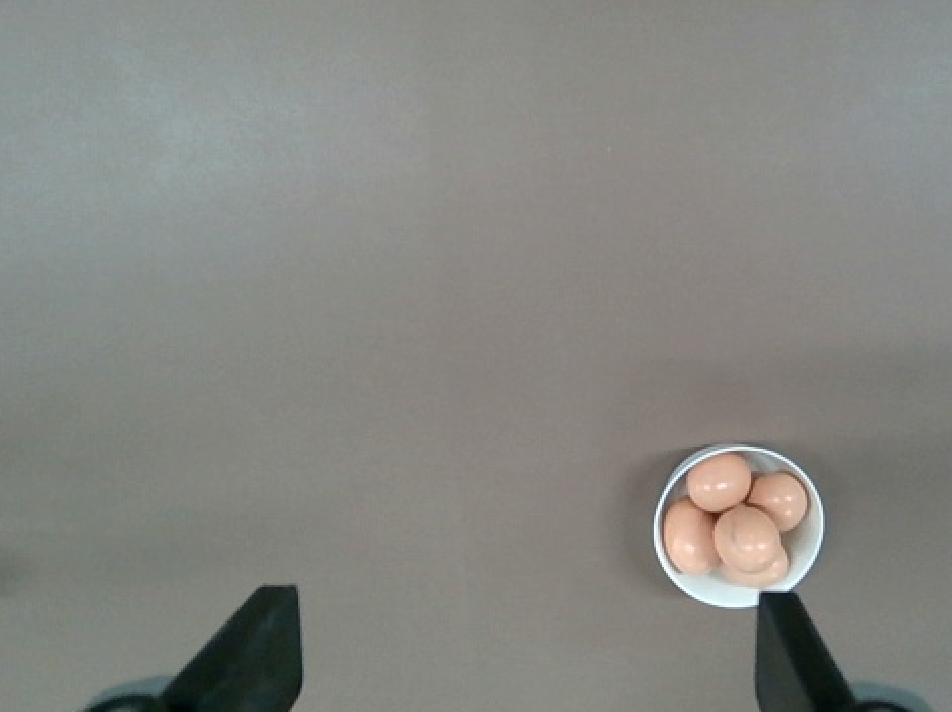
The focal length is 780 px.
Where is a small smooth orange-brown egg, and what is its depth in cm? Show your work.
Location: (687, 527)
Endpoints: (684, 499), (695, 575)
Size in the image = sqrt((695 - 684)^2 + (575 - 499)^2) = 77 px
Actual size ≈ 5.1 cm
Distance = focal length * actual size / size in the image = 780 * 5.1 / 77 = 51.7 cm
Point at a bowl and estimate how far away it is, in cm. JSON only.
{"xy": [804, 542], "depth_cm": 54.3}
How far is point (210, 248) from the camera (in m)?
0.547
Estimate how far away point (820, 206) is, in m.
0.551
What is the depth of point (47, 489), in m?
0.569
